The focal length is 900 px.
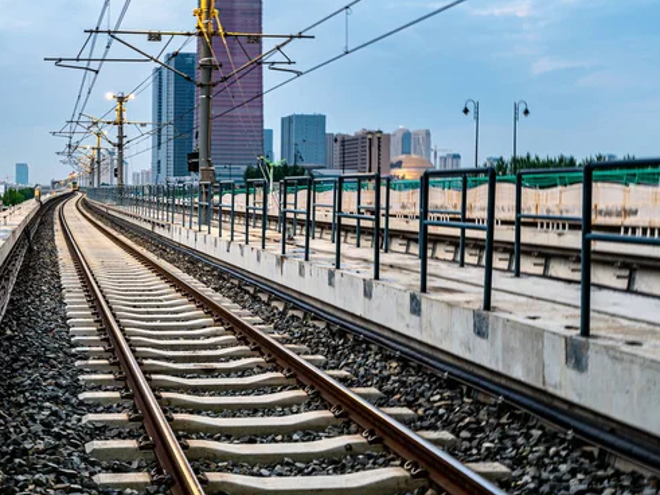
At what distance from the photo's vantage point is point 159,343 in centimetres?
955

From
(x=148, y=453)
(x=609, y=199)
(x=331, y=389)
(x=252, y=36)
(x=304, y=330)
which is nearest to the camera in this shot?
(x=148, y=453)

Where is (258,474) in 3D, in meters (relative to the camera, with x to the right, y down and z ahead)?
(-0.43, 1.36, 5.39)

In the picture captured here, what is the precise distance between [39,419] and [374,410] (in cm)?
248

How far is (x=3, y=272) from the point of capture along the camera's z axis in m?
16.4

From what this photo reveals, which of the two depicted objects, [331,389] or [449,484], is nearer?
[449,484]

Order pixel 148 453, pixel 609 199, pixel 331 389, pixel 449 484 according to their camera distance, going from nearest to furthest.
pixel 449 484 → pixel 148 453 → pixel 331 389 → pixel 609 199

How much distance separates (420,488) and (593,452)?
115 cm

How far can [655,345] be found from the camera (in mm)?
5630

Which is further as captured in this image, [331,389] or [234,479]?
[331,389]

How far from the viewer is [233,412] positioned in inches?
271

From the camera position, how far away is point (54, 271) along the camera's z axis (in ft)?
61.8

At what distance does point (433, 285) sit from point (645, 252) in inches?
176

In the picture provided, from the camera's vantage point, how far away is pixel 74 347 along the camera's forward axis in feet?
31.7

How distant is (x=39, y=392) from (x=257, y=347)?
236cm

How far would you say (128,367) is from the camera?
8.03 metres

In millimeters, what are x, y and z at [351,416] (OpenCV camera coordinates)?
(154, 1208, 6422)

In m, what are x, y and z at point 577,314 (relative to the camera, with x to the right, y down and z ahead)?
(1.96, 0.53, 7.08)

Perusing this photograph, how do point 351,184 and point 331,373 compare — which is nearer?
point 331,373

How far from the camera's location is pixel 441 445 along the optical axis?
19.2 ft

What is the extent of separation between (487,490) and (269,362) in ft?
14.0

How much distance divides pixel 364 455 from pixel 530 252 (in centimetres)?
976

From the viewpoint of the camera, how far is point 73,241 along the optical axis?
2810cm
